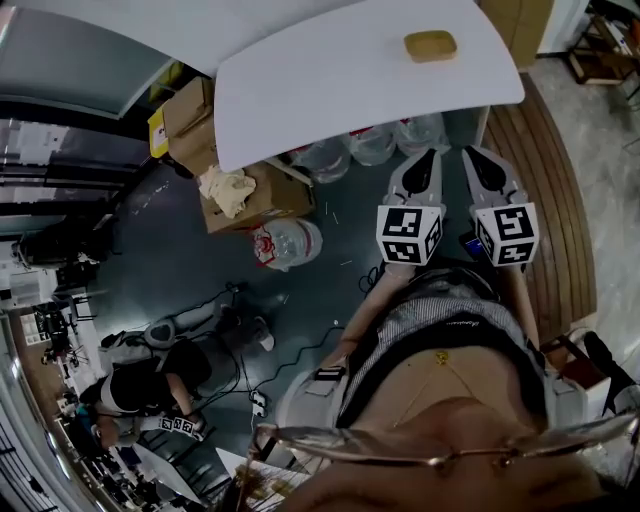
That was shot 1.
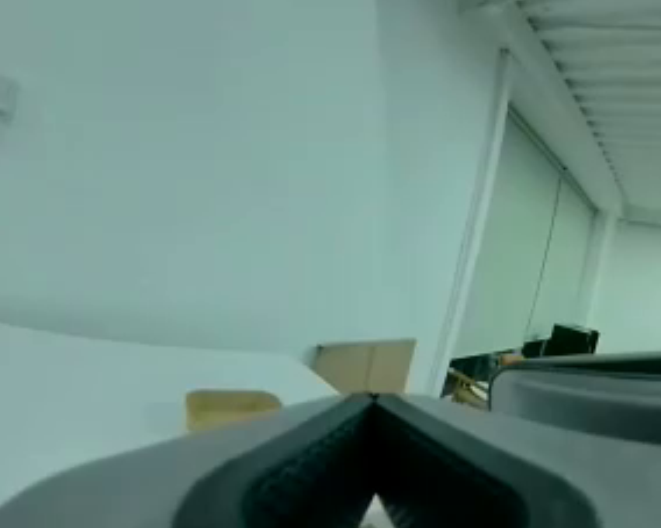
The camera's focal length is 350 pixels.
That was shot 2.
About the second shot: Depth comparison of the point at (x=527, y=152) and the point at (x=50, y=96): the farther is the point at (x=527, y=152).
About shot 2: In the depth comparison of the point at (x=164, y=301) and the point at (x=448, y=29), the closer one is the point at (x=164, y=301).
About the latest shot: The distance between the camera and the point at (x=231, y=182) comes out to 0.97m.
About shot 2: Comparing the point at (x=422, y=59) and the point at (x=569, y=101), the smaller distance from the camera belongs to the point at (x=422, y=59).
